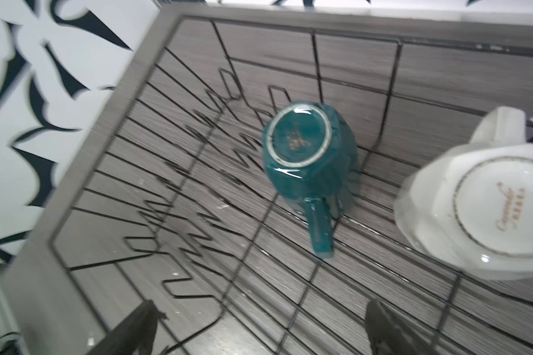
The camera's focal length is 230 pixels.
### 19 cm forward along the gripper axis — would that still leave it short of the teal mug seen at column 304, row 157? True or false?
false

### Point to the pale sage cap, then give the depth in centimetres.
I don't see the pale sage cap anywhere in the frame.

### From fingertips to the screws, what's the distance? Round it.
I can't tell, because I don't see any screws.

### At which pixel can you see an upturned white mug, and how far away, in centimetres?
column 497, row 207, 12 cm

